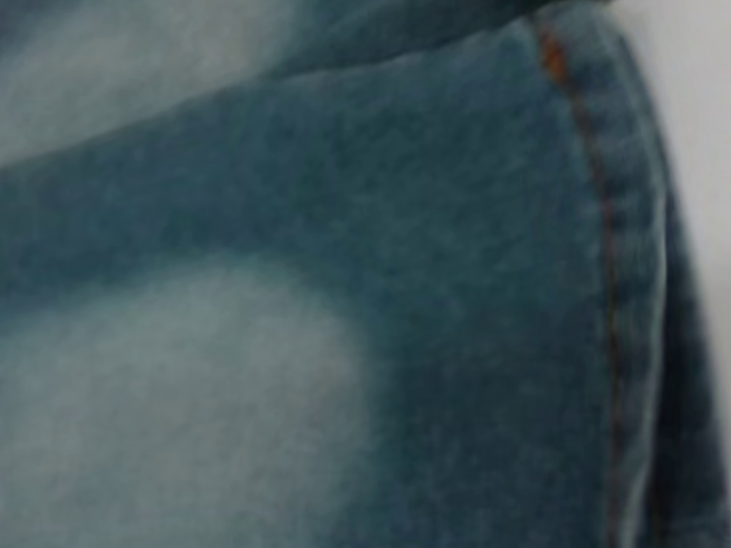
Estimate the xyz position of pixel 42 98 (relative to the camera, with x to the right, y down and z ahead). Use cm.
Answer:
(-11.7, -6.4, 34.1)

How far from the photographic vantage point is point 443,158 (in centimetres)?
23.8

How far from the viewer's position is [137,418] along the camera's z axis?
27.6cm

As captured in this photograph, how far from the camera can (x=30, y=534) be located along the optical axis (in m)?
0.288

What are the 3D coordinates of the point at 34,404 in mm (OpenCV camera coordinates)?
(-106, 42, 299)

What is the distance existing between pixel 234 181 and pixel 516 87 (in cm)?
8.4

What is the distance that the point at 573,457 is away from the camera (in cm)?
20.7

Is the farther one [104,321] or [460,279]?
[104,321]

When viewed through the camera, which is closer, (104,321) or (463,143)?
(463,143)

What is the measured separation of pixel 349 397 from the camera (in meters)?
0.239

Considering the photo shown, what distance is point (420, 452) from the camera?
0.739ft

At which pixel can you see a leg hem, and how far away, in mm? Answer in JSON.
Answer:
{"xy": [610, 302], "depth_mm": 211}

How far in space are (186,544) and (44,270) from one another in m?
0.101

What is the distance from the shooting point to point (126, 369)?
282 millimetres

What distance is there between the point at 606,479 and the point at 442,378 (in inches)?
1.75

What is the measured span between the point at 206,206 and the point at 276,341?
4.6 centimetres

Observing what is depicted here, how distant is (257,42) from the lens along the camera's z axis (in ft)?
0.952
